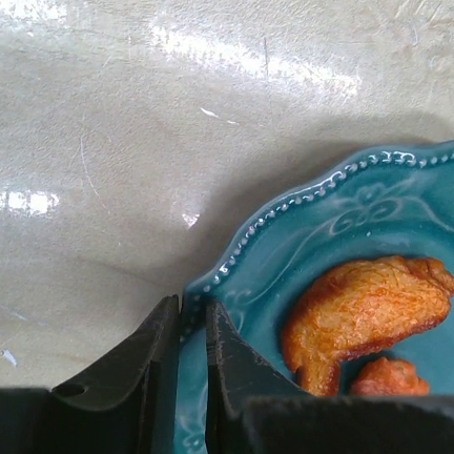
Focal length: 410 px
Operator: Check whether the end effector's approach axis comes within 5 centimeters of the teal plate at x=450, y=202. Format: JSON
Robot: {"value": false}
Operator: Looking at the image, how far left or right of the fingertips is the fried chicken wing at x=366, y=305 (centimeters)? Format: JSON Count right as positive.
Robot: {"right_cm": 6.6}
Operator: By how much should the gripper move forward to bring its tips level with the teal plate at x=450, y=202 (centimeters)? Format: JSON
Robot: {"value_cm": 3.8}
